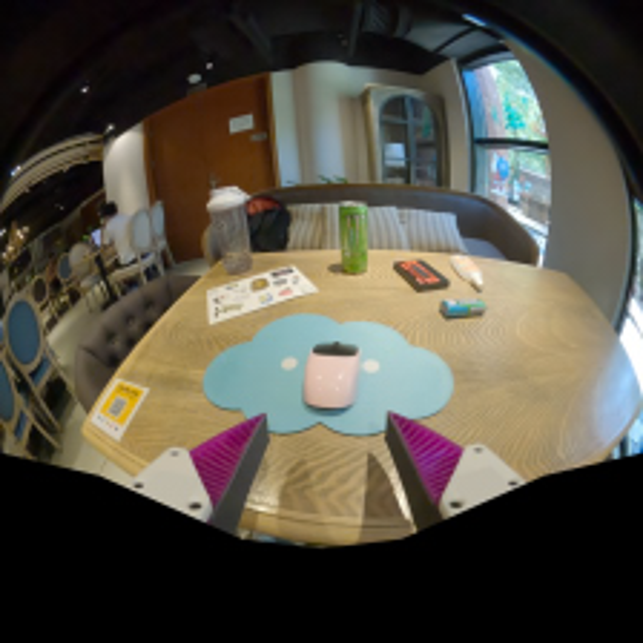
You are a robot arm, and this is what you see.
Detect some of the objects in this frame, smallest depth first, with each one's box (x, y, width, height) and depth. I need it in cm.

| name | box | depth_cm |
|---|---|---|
| pink computer mouse | [304, 342, 55, 66] | 26.3 |
| blue cloud-shaped mat | [204, 313, 250, 123] | 30.9 |
| blue cylindrical tube | [439, 299, 46, 20] | 36.8 |
| green drink can | [339, 201, 28, 72] | 46.0 |
| black and red box | [393, 258, 58, 35] | 48.0 |
| clear plastic bottle | [207, 187, 46, 89] | 48.1 |
| white sticker sheet | [207, 267, 112, 57] | 51.2 |
| striped cushion | [399, 210, 69, 43] | 116.9 |
| striped cushion | [322, 204, 88, 46] | 118.9 |
| striped cushion | [287, 204, 37, 46] | 131.9 |
| black backpack | [247, 198, 43, 55] | 135.1 |

